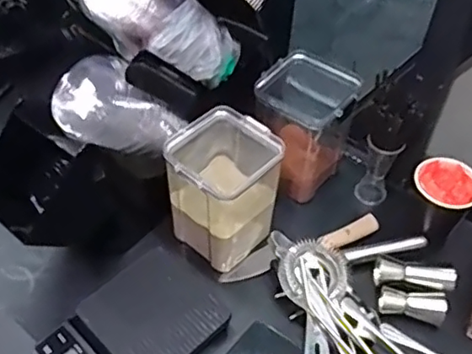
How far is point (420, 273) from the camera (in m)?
0.699
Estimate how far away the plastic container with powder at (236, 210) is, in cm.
73.1
